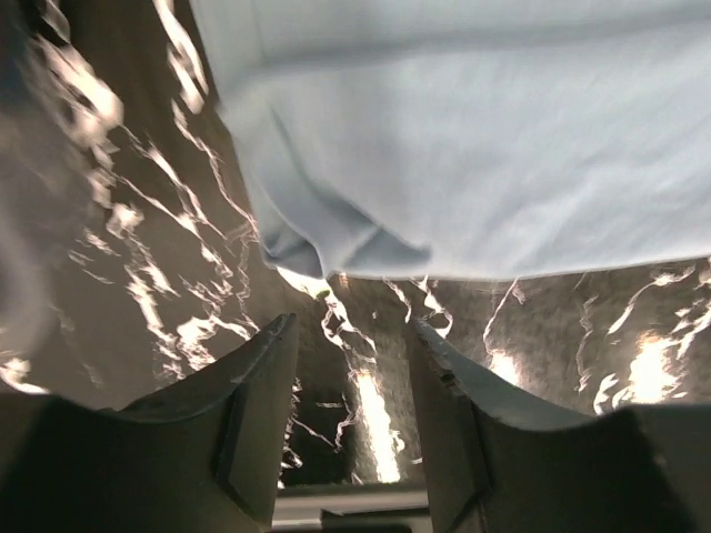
> What's the distance from my viewpoint to point (210, 21)? Say it as you would aloud.
Seven inches
> Please tell me the depth of point (257, 29) as seen from the camera. Say it as you would aloud.
Seven inches
> Point (463, 349) — depth? Say it as you would aloud.
Ten inches
> Point (377, 51) — depth? Say it as you would aloud.
Seven inches
> distance point (468, 208) and point (20, 429)
Say it as you would aloud.
Eight inches
